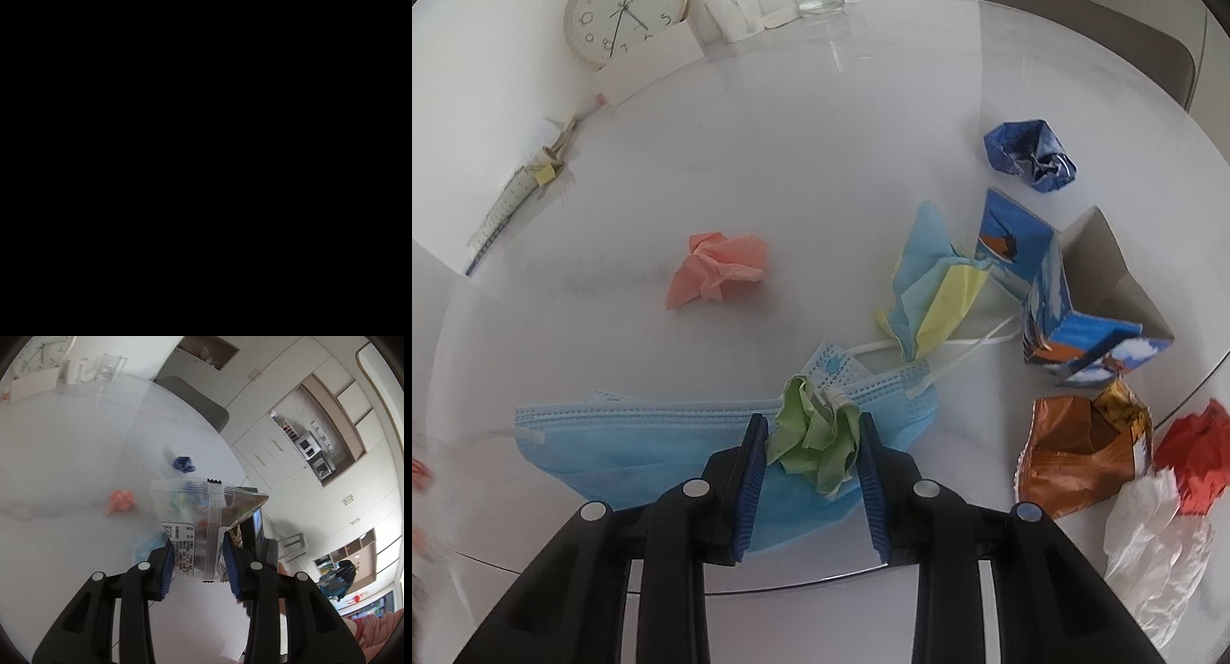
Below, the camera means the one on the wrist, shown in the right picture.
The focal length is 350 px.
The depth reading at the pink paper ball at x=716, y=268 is 16.0 cm.
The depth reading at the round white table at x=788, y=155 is 21.6 cm.
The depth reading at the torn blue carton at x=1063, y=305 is 8.7 cm.
